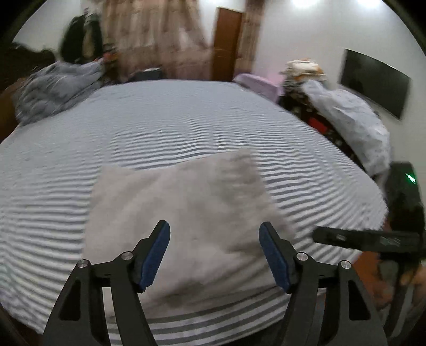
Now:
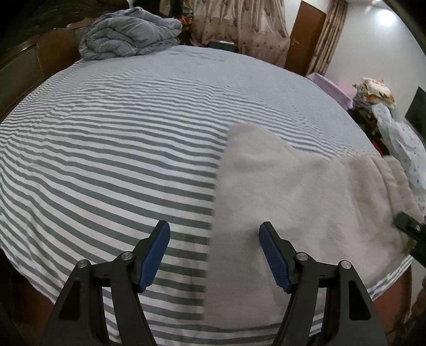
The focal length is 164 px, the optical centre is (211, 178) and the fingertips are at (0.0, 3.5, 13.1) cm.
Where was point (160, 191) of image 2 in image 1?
[68, 234]
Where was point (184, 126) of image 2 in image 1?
[85, 177]
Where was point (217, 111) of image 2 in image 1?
[109, 155]
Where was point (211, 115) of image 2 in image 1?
[104, 161]
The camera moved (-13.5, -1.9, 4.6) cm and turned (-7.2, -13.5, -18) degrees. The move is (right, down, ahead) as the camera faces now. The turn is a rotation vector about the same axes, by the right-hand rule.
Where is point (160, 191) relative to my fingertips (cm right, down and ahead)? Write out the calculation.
Same point in image 1: (68, 234)
Lens distortion: too large to triangulate
Depth ≈ 18.5 cm
Right of the camera ≈ -6.0 cm
Down from the camera ≈ 1.5 cm
From the fingertips = (right, down, depth) - fingertips = (-6.0, 1.5, 18.5) - (0.0, 3.5, 13.1) = (-6.0, -2.0, 5.4) cm
Between the fingers? no
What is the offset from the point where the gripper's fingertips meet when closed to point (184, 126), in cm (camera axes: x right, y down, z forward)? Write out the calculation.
Same point in image 1: (85, 177)
Lens distortion: too large to triangulate
Depth ≈ 26.4 cm
Right of the camera ≈ -4.5 cm
Down from the camera ≈ -8.8 cm
From the fingertips = (right, down, depth) - fingertips = (-4.5, -8.8, 26.4) - (0.0, 3.5, 13.1) = (-4.5, -12.3, 13.3) cm
Between the fingers? no
